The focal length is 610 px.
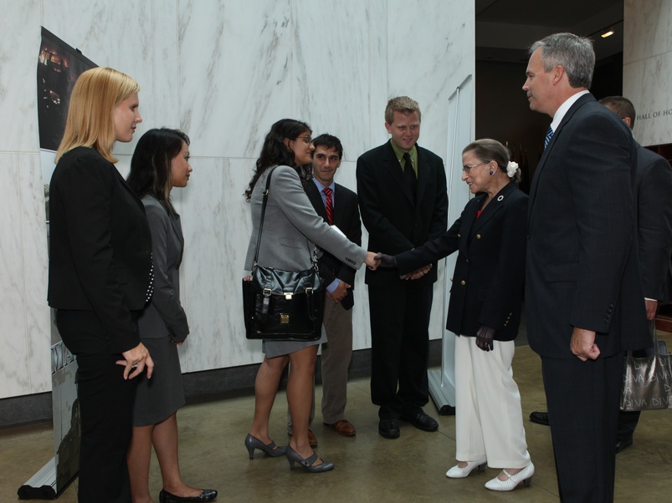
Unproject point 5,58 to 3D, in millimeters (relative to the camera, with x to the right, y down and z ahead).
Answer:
(-2119, -1236, 3918)

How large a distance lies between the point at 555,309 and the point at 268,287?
1.35m

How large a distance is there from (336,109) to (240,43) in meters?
0.92

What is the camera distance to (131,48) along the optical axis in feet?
14.2

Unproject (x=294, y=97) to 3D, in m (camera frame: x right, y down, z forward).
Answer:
(-0.33, -1.23, 4.90)

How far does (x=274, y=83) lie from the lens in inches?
189

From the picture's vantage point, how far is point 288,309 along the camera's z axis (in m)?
2.95

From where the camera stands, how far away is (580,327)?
2036 millimetres

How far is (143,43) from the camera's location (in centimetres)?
435

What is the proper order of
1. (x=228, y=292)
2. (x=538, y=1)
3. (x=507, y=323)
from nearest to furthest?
(x=507, y=323) < (x=228, y=292) < (x=538, y=1)

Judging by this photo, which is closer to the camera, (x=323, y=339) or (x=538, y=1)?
(x=323, y=339)

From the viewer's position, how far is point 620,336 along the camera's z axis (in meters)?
2.10

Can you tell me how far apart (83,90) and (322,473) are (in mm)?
2199

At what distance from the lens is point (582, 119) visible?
6.80 feet

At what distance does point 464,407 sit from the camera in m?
3.02

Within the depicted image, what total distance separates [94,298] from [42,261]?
253 cm

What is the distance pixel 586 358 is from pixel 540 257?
0.38 metres

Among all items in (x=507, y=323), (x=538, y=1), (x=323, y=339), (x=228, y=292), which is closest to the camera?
(x=507, y=323)

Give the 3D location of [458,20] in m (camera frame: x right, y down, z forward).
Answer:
(1.10, -2.08, 5.58)

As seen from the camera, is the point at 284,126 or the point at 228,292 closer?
the point at 284,126

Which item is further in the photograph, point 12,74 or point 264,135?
point 264,135

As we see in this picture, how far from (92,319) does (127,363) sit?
18 centimetres

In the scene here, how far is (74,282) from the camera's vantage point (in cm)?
192
